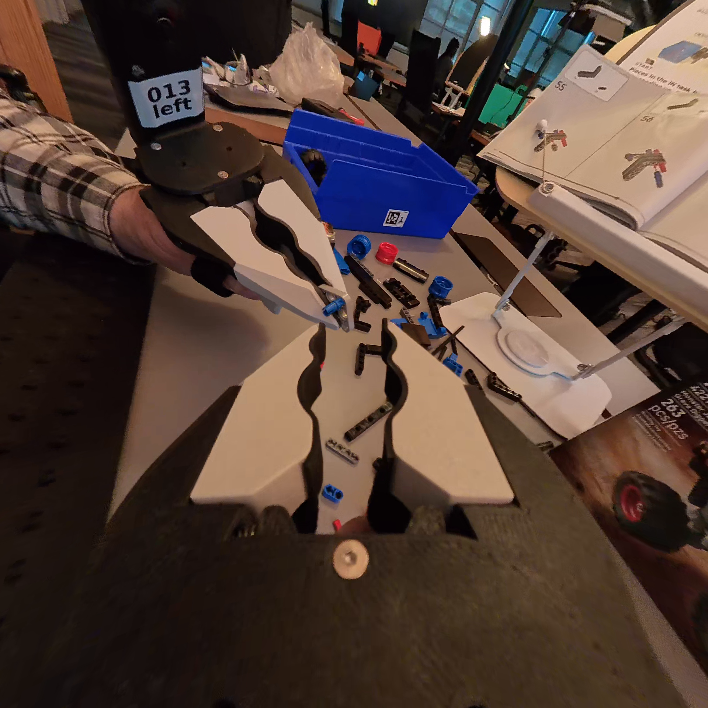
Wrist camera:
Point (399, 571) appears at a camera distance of 4.8 cm.
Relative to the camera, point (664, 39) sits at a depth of 29.9 cm.
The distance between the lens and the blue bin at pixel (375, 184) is 44.0 cm.
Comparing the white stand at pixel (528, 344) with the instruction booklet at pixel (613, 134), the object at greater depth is the white stand.
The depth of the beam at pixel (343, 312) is 16.3 cm.
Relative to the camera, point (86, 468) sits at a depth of 17.4 cm.
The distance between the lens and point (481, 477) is 6.7 cm.
